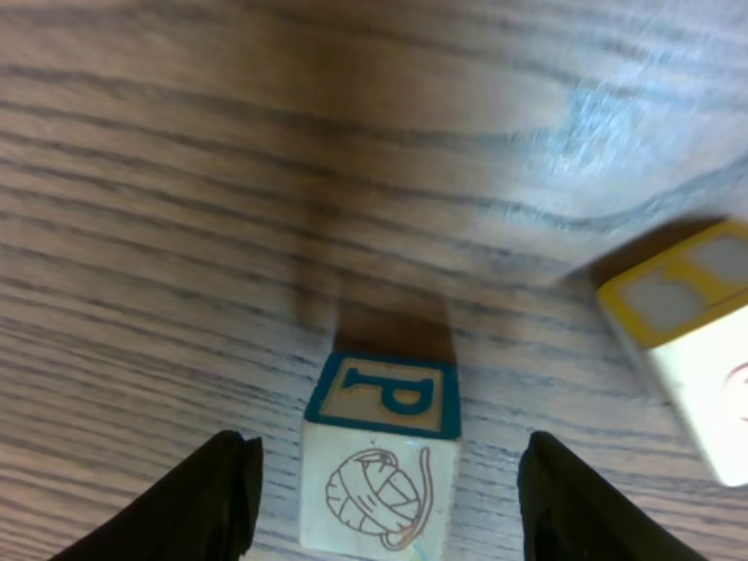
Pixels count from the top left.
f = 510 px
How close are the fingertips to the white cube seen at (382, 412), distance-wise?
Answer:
1.0 cm
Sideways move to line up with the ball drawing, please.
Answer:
right by 0.2 cm
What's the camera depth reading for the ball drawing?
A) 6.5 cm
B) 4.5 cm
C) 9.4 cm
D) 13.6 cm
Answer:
C) 9.4 cm
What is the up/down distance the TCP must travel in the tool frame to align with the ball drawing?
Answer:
down by 0.7 cm
